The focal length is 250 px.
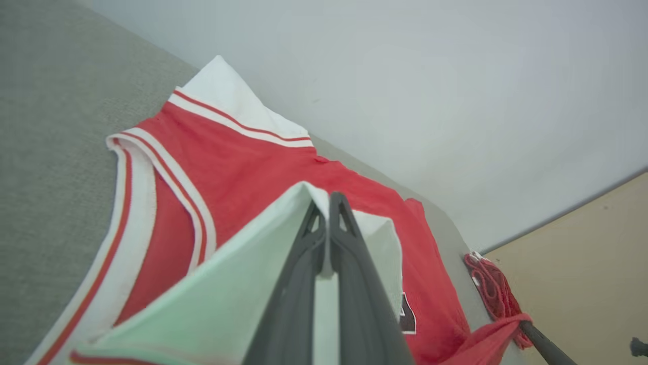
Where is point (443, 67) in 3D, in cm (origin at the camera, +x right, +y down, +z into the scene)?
(25.5, -26.9, 51.8)

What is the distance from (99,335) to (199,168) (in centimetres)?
13.7

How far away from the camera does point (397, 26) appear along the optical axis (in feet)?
1.47

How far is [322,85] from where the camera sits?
50.8 centimetres

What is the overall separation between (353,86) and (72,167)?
1.573 ft

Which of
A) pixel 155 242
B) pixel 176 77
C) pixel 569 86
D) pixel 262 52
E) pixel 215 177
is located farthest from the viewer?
pixel 569 86

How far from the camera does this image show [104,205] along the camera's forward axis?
5.94 inches

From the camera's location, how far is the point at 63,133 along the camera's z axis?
0.518 ft

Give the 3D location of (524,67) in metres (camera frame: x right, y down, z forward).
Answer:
(0.455, -0.284, 0.537)

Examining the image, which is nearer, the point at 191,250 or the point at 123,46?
the point at 191,250

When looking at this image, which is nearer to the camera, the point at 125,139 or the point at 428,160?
the point at 125,139

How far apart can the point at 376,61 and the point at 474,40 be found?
0.20 metres

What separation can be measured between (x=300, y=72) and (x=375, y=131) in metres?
0.23

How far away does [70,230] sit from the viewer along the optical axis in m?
0.13

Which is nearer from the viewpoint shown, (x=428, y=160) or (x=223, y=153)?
(x=223, y=153)

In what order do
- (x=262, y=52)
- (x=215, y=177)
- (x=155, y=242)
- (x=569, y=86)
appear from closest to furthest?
(x=155, y=242) < (x=215, y=177) < (x=262, y=52) < (x=569, y=86)

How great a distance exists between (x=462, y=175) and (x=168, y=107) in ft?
2.66

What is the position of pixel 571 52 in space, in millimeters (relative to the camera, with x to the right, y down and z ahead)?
(558, -316, 519)

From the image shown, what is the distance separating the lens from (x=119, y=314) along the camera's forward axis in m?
0.13

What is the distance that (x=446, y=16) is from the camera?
447 mm

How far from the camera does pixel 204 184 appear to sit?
0.21 m

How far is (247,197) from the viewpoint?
232 millimetres

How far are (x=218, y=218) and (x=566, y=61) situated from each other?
79.6cm
